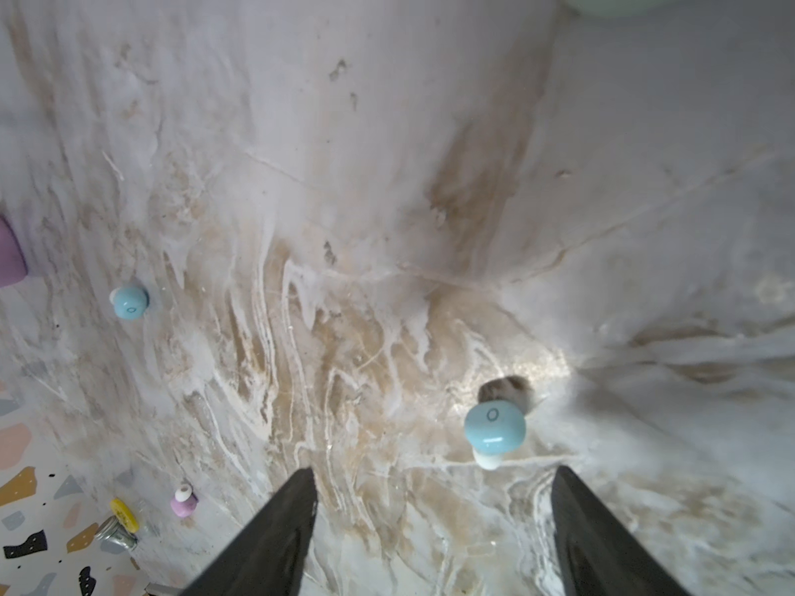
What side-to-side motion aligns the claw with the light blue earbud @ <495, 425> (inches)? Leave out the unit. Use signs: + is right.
0.8
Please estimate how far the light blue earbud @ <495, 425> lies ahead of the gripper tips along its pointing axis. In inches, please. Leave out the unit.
0.7
